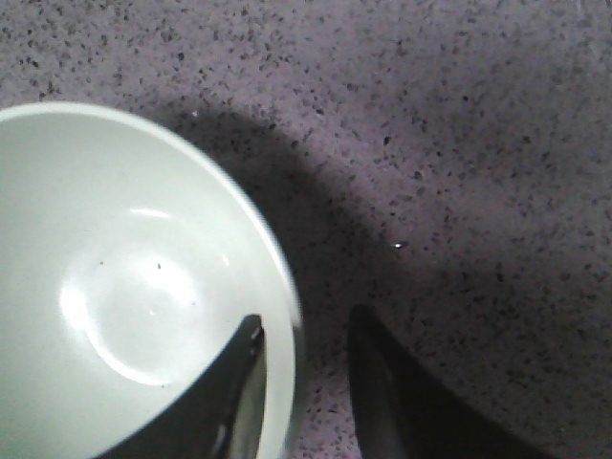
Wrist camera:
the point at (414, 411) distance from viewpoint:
7.1cm
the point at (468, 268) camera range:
16.4cm
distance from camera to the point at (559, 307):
15.9cm
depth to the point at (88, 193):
15.7cm
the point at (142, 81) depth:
17.9cm
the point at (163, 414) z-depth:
7.3cm
